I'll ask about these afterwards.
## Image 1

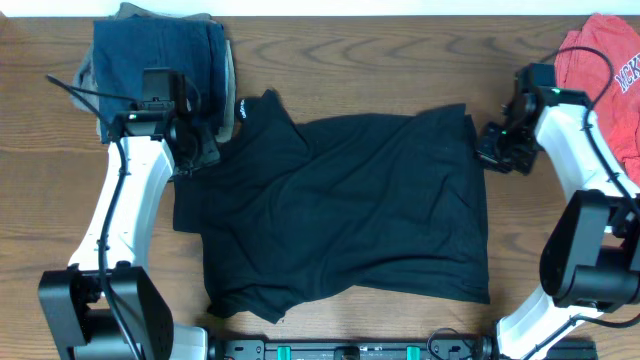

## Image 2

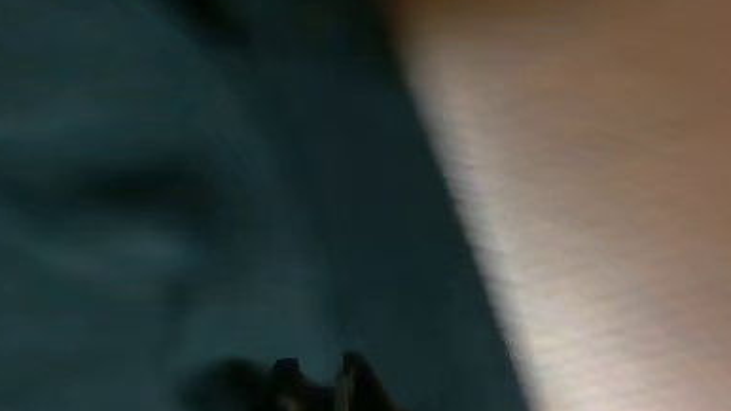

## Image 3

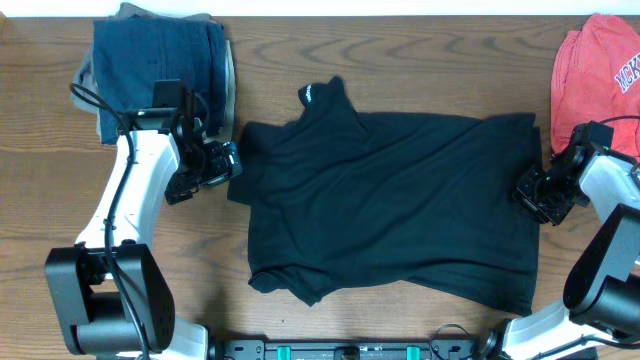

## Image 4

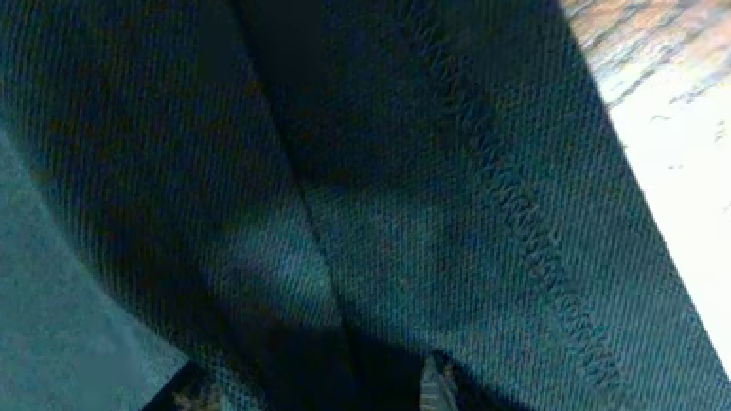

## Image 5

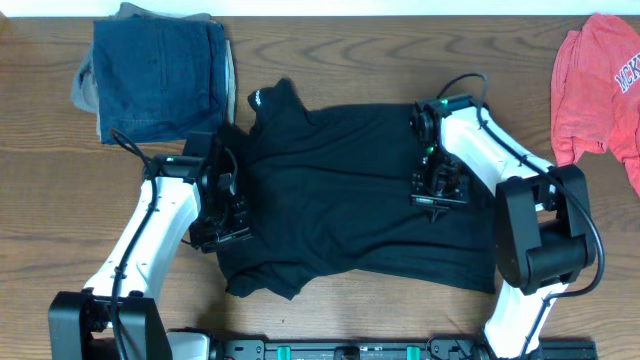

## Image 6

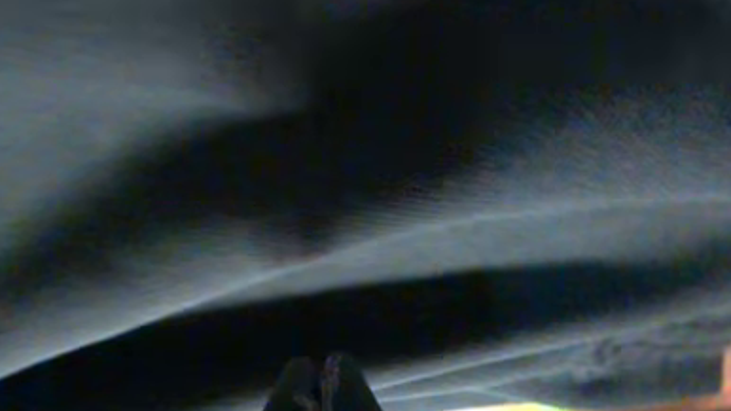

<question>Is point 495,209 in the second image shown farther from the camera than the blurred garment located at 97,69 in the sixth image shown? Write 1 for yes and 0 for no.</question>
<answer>1</answer>
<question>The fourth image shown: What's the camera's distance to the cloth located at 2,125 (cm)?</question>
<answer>9.5 cm</answer>
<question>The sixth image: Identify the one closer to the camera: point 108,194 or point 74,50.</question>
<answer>Point 74,50</answer>
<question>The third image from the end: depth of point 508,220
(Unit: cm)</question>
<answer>9.4 cm</answer>
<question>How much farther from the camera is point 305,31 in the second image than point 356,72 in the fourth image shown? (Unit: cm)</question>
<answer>4.6 cm</answer>
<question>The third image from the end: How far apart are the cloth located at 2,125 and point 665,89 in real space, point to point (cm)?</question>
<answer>9.9 cm</answer>
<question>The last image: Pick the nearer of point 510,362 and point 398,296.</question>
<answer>Point 398,296</answer>
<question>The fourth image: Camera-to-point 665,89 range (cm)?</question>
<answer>8.3 cm</answer>
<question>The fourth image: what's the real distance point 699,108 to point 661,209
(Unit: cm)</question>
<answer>1.6 cm</answer>
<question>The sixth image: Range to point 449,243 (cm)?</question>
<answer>14.2 cm</answer>
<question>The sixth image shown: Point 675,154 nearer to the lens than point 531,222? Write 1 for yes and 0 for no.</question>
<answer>1</answer>
